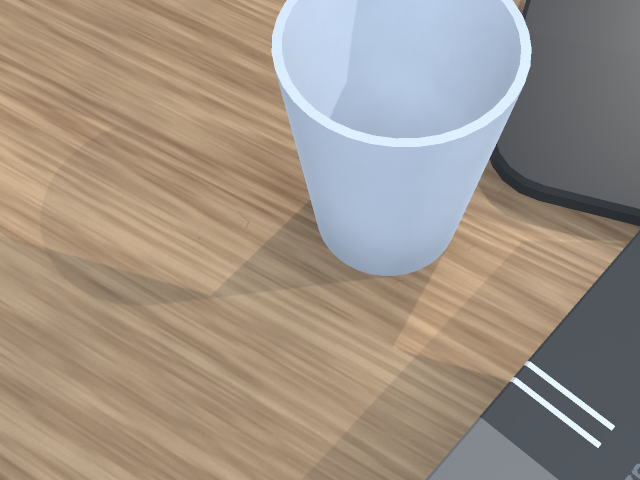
Tell me which of the cup at (396,95) and the spot at pixel (328,183) sits nearer to the lens. Reply in plain English. The spot at pixel (328,183), by the look of it.
Please compare the spot at pixel (577,37) and the spot at pixel (299,68) and say which is nearer to the camera. Reply in plain English. The spot at pixel (299,68), by the look of it.
If you measured from the camera, would the spot at pixel (636,82) or the spot at pixel (636,321) be closer? Reply in plain English. The spot at pixel (636,321) is the nearer one.
How far off is the spot at pixel (150,210) from whoever took this picture in m? Reply in plain English. That's 0.359 m.
Quick check: how far is the spot at pixel (150,210) from the cup at (396,95) in m? Reply in plain English. Straight line: 0.104 m.
Judging from the image, how far is the spot at pixel (328,183) from the spot at pixel (577,37) in m? Reply in plain English. About 0.156 m, straight-line.
From the camera's point of view, is the spot at pixel (347,94) more than 0.2 m away? Yes or no? yes
